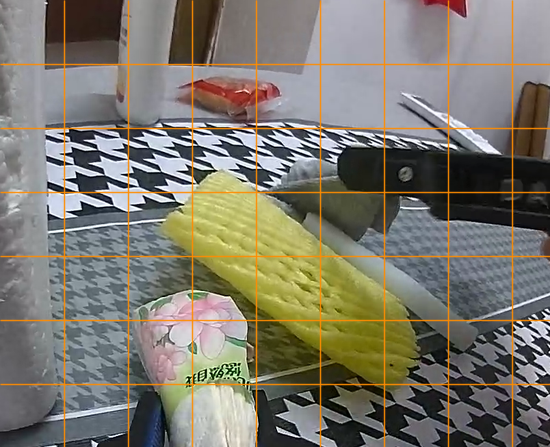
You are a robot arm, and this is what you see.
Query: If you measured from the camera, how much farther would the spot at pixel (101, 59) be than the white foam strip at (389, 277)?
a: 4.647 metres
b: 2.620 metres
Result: b
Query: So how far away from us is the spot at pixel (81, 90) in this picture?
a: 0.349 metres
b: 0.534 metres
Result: a
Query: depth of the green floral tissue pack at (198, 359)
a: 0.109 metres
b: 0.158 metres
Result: a
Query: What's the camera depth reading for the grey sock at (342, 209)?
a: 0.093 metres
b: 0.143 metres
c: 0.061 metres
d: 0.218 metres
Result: d
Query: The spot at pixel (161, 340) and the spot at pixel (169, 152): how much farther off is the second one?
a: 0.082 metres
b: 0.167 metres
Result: b
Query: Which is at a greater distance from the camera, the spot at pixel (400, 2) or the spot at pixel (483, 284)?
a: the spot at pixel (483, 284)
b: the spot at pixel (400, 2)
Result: b
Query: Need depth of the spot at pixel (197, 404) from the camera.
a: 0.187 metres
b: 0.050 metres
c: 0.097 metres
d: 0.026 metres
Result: c
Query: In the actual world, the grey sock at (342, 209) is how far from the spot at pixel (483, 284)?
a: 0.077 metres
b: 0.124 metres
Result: b
